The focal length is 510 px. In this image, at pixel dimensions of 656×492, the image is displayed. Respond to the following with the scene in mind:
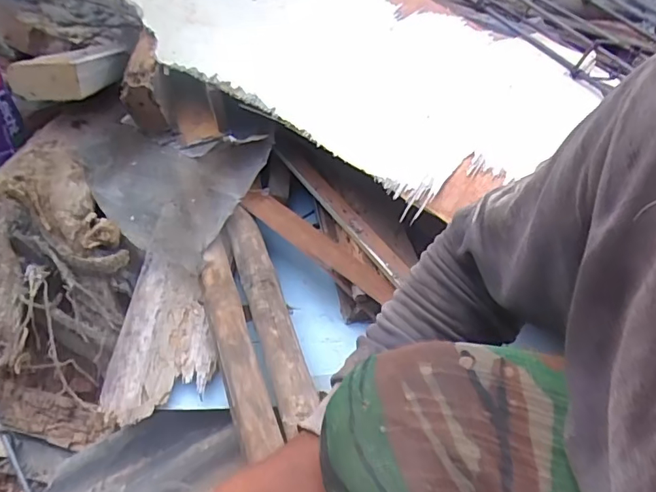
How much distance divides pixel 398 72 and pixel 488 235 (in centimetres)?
72.8

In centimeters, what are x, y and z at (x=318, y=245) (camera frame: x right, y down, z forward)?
(-1.4, 0.0, 79.4)

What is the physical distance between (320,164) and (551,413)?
0.598 meters

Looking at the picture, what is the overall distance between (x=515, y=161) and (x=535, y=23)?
14.42 inches

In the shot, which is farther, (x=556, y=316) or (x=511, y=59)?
(x=511, y=59)

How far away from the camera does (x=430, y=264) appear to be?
1.516 feet

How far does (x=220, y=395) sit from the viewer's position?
67.1 centimetres

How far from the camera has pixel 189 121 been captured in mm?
901

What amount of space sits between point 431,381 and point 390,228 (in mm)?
557

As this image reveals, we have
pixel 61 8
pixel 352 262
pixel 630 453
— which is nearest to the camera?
pixel 630 453

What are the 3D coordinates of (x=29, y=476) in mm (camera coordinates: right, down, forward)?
(-384, 297, 655)

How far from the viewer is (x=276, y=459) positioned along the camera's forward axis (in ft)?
1.274

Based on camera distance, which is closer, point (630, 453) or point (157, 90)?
point (630, 453)

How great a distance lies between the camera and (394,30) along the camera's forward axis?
936 mm

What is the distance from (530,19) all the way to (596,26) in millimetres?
186

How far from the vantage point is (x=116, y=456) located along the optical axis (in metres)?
0.655

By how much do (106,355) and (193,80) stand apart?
0.451 meters

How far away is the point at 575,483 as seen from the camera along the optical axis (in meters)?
0.267

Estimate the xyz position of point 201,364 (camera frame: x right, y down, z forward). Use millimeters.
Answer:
(-170, 160, 685)

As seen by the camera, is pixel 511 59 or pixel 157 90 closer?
pixel 157 90

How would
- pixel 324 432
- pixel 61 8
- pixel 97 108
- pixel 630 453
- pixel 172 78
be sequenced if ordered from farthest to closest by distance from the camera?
1. pixel 61 8
2. pixel 97 108
3. pixel 172 78
4. pixel 324 432
5. pixel 630 453

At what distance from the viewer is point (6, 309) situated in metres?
0.667

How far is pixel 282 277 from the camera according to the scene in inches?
32.64
